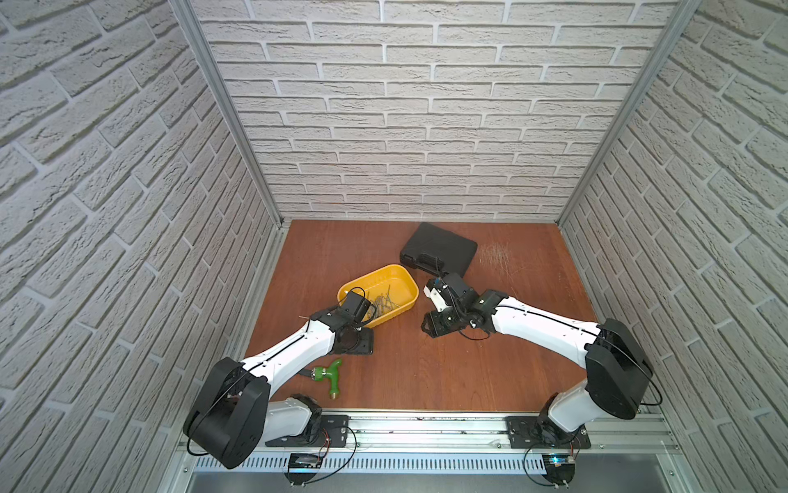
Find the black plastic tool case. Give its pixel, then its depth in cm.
(435, 249), 107.6 cm
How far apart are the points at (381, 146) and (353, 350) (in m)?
0.657
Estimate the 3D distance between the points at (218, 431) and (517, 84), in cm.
103.6
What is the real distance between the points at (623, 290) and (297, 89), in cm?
115.3
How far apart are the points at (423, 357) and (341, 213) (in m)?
0.676
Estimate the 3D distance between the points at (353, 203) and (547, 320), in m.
0.886
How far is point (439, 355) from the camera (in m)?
0.887
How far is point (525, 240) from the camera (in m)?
1.190
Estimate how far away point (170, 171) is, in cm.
68.7
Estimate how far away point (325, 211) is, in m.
1.240
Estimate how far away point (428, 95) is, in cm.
87.7
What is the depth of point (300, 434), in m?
0.630
